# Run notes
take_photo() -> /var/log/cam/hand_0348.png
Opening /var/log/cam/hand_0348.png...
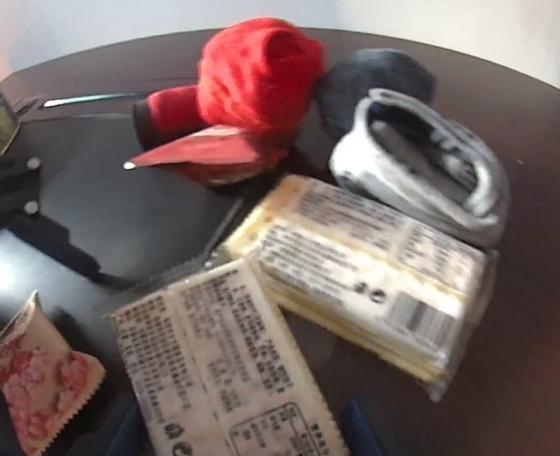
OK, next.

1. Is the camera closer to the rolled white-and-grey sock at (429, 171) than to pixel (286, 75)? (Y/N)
Y.
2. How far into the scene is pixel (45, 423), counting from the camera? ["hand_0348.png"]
101 mm.
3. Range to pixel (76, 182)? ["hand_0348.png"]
228 mm.
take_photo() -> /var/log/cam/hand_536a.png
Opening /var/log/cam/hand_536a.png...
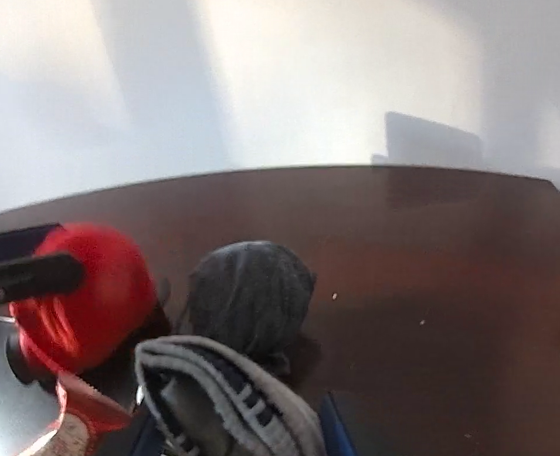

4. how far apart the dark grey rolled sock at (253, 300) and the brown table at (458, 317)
127 mm.
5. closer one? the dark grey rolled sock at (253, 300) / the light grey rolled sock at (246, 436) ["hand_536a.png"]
The light grey rolled sock.
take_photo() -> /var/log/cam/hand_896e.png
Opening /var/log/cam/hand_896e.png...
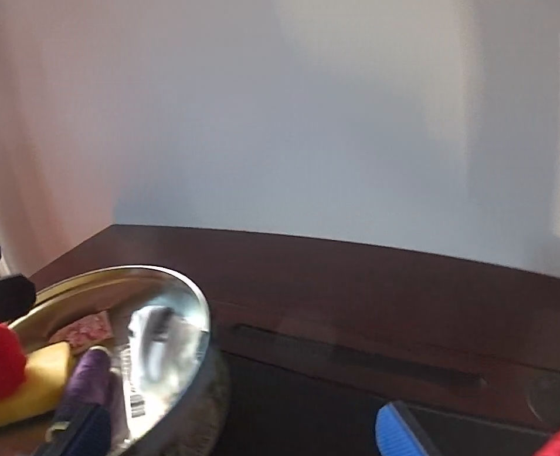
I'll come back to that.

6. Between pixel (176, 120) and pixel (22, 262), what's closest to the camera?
Pixel (176, 120).
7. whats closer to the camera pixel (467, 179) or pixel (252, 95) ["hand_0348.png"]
Pixel (467, 179).
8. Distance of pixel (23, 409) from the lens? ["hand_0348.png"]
101 mm.
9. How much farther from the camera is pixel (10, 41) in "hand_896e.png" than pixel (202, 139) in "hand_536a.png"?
213 mm.
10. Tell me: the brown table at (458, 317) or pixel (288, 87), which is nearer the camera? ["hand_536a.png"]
The brown table at (458, 317).
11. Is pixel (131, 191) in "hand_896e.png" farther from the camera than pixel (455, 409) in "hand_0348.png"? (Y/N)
Y.
